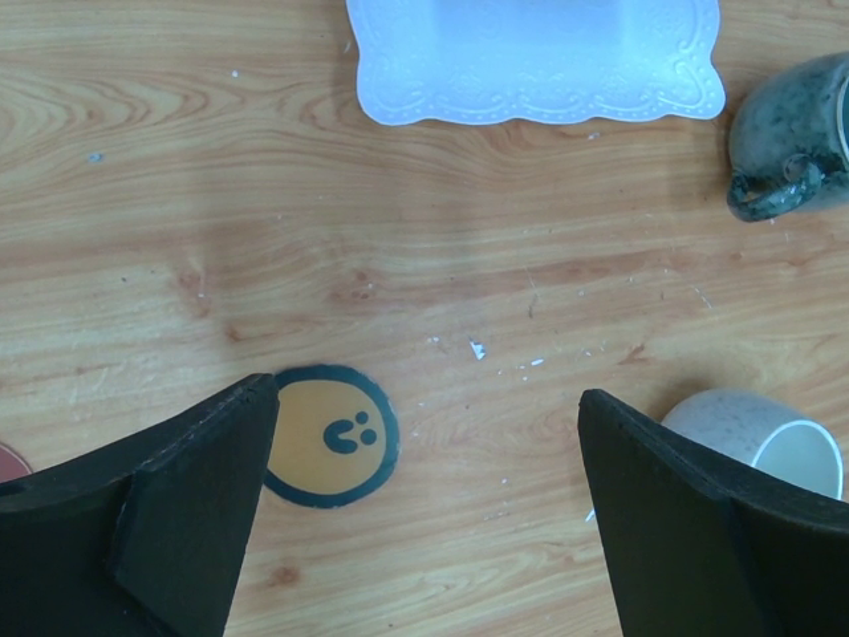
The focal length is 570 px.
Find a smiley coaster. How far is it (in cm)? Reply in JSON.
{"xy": [334, 450], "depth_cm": 33.1}
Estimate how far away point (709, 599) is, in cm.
7.9
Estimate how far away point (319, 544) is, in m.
0.332
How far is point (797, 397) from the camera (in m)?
0.441
